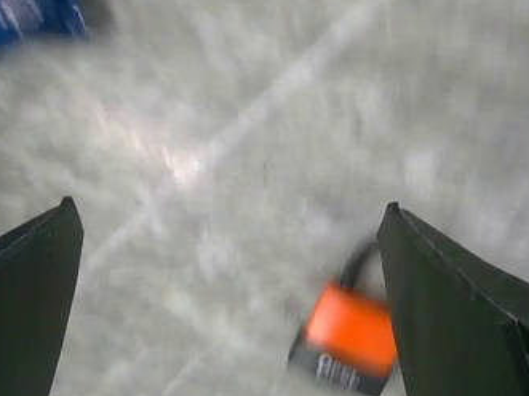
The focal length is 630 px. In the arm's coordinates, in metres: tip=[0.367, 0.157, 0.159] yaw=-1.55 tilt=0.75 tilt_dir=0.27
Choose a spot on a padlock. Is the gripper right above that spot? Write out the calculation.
Padlock: at (346, 347)
Going straight down, the gripper lands at: (314, 134)
Error right in the image ≈ 0.018 m
Error up in the image ≈ -0.093 m
Image right, in the arm's axes = (cos(yaw), sin(yaw)) = (cos(-1.55), sin(-1.55)) = (0.021, -1.000)
Image up, in the arm's axes = (-sin(yaw), cos(yaw)) = (1.000, 0.021)
Move = error right × image right + error up × image up = 0.018 × (0.021, -1.000) + (-0.093) × (1.000, 0.021) = (-0.093, -0.020) m
Target = tip + move = (0.367, 0.157) + (-0.093, -0.020) = (0.274, 0.137) m
Length of the move = √((-0.093)² + (-0.020)²) = 0.095 m
Lined up (within 0.02 m)? 0.095 ≥ 0.02, so no
